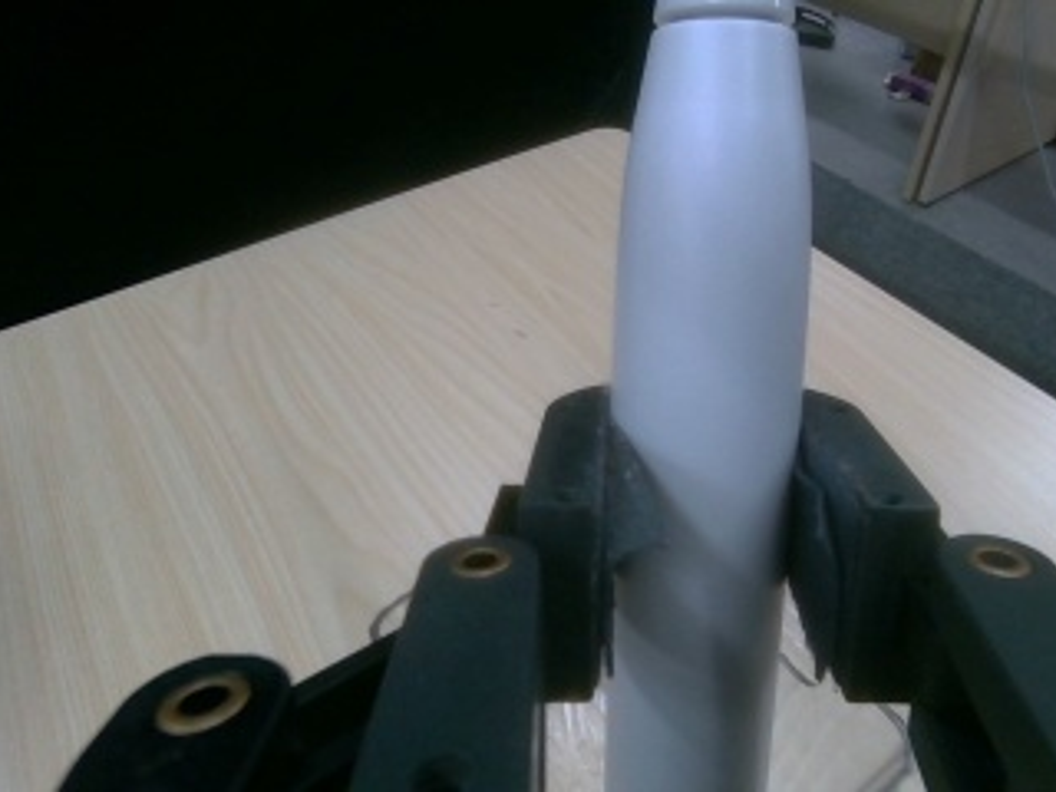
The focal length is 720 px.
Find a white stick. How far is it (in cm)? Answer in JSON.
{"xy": [714, 209], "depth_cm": 7.9}
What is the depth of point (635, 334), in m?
0.08
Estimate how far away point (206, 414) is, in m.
0.38
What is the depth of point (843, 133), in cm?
181.6
